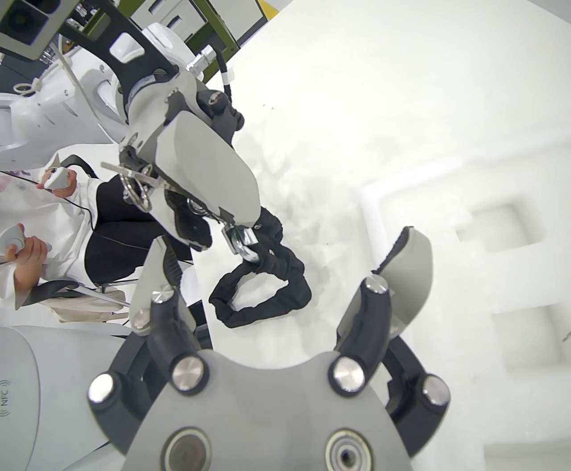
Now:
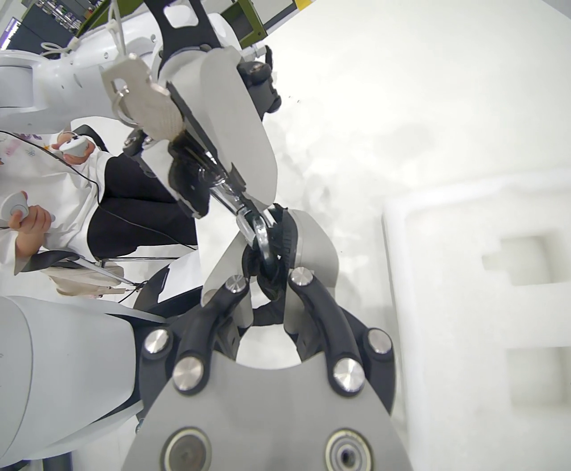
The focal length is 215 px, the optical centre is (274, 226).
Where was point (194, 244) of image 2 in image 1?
[190, 259]
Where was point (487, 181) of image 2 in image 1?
[451, 158]
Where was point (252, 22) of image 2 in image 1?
[224, 40]
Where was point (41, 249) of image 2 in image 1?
[40, 280]
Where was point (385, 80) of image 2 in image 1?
[350, 79]
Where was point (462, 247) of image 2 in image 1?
[435, 223]
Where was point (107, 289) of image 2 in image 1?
[110, 314]
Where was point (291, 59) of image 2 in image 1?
[262, 70]
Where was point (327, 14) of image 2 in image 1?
[291, 23]
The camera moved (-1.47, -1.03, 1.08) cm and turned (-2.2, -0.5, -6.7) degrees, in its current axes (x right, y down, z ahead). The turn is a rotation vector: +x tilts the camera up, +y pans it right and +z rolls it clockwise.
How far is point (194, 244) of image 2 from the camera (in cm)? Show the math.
Match in image 1: (190, 259)
Lens distortion: small
Without the rotation = (190, 259) rotated by (2.2, 0.5, 6.7) degrees = (190, 241)
Disparity in x = 190 - 194 = -4 px, too small to triangulate
Depth: about 76.3 cm
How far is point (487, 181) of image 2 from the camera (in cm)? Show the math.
Match in image 1: (451, 158)
Lens distortion: too large to triangulate
Depth: about 16.6 cm
